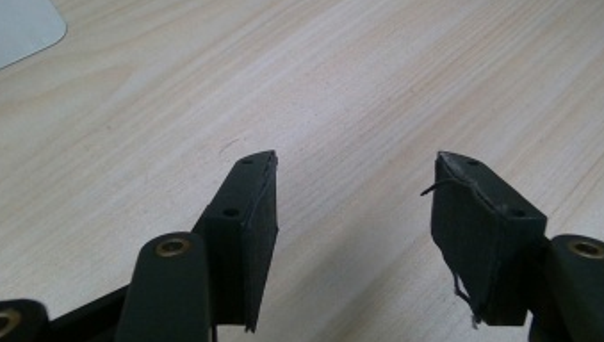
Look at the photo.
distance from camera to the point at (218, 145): 0.150 m
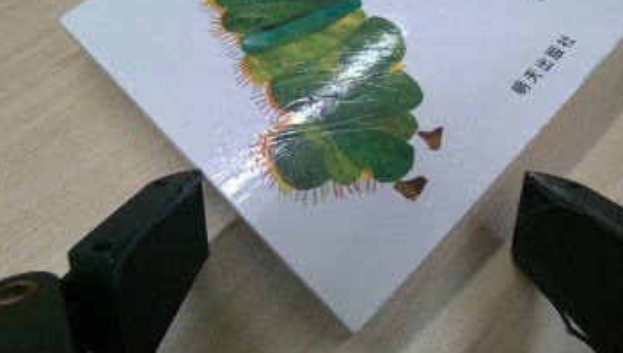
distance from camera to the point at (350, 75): 0.092 m
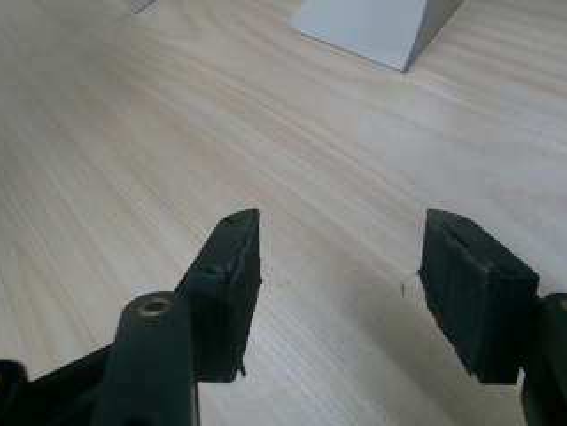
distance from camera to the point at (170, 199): 0.206 m
